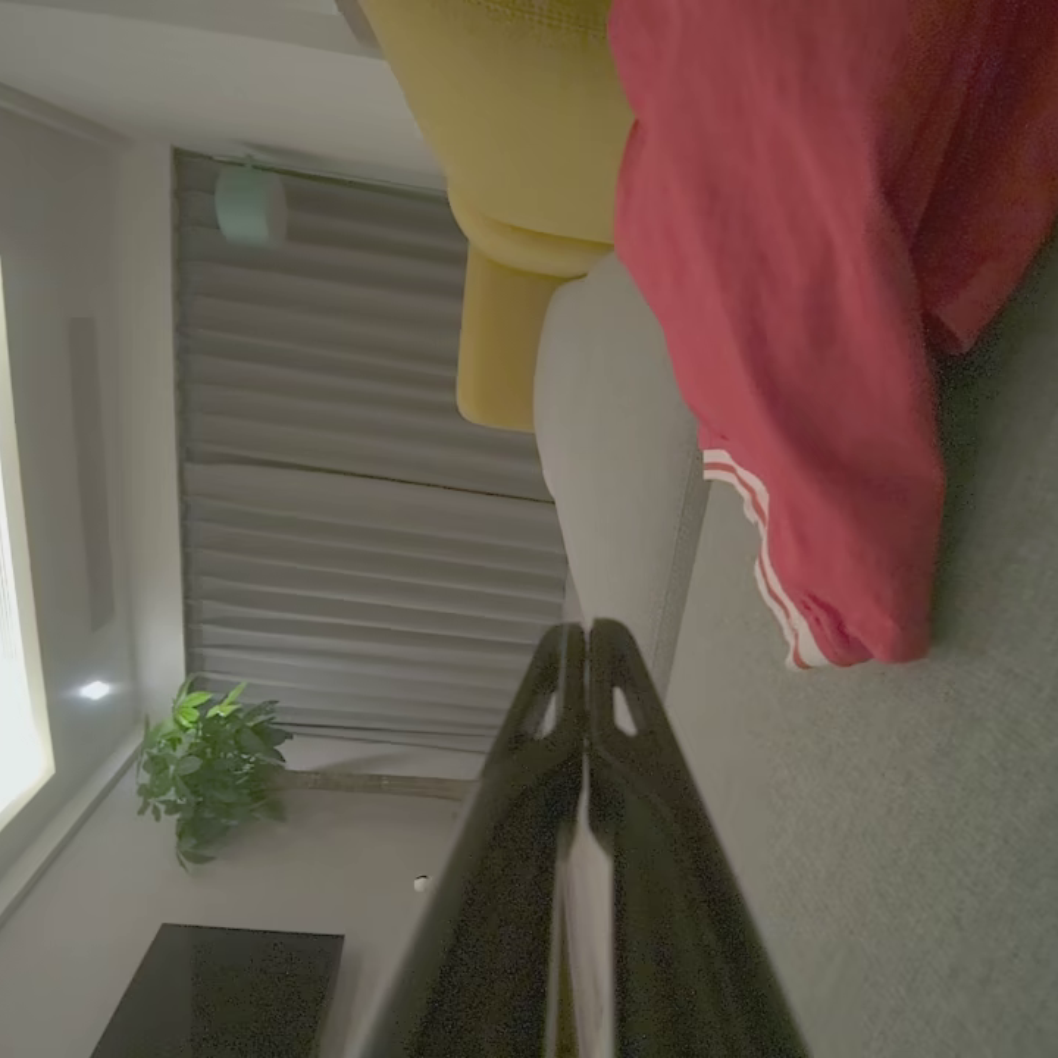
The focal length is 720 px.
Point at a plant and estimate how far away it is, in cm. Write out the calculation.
Position in the image: (209, 769)
Opposite edges: (202, 863), (220, 700)
Size in the image = √((220 − 202)² + (863 − 700)²) = 164 px
Real size ≈ 78.0 cm
Distance from the camera = focal length × real size ÷ size in the image = 720 × 78.0 ÷ 164 = 342.4 cm
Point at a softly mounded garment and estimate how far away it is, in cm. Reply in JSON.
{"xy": [863, 134], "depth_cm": 15.3}
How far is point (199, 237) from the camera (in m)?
3.460
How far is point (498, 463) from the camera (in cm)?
395.2
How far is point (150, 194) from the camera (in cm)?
334.6
